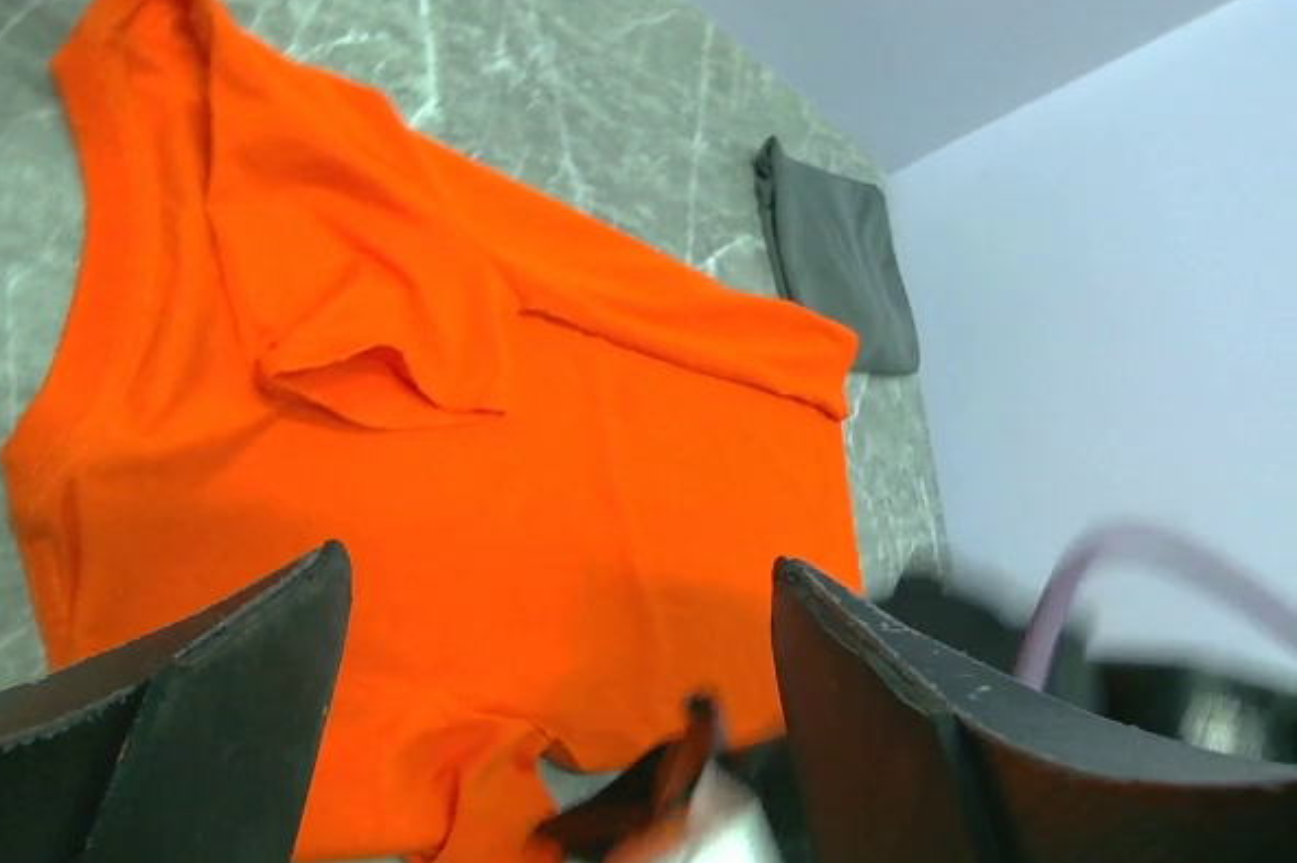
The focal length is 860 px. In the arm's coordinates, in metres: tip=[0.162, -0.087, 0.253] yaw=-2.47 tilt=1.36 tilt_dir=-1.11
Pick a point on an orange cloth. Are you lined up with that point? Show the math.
Orange cloth: pixel (564, 443)
Spot straight below the gripper: (108, 689)
Error right in the image ~ 0.215 m
Error up in the image ~ 0.166 m
Image right, in the arm's axes = (cos(yaw), sin(yaw)) = (cos(-2.47), sin(-2.47)) = (-0.783, -0.622)
Image up, in the arm's axes = (-sin(yaw), cos(yaw)) = (0.622, -0.783)
Move = error right * image right + error up * image up = 0.215 * (-0.783, -0.622) + 0.166 * (0.622, -0.783) = (-0.065, -0.264) m
Goal = tip + move = (0.162, -0.087) + (-0.065, -0.264) = (0.097, -0.351) m
Distance to move = sqrt((-0.065)**2 + (-0.264)**2) = 0.272 m
Lined up (within 0.02 m)? 0.272 >= 0.02, so no
